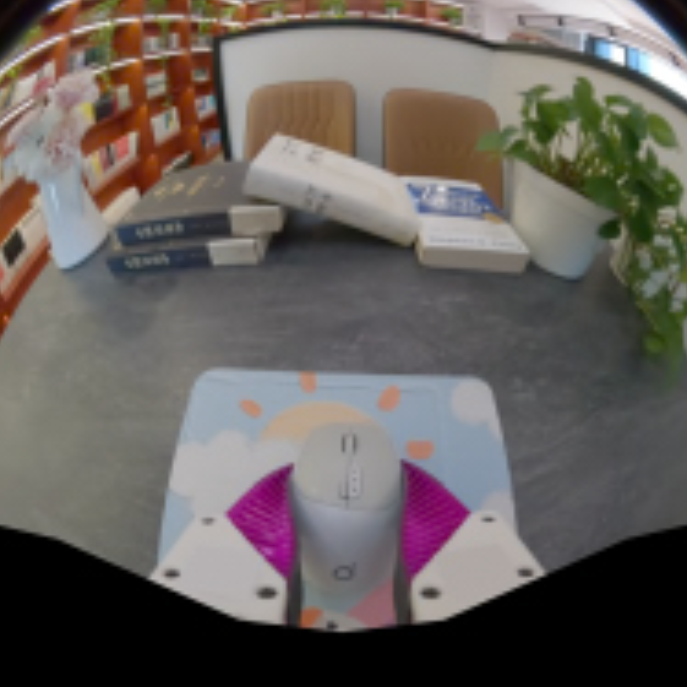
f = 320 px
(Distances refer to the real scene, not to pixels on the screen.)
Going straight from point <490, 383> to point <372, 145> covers 1236 mm.
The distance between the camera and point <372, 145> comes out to 1148 mm.
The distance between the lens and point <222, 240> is 344 mm.
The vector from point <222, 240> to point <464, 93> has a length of 1235 mm.
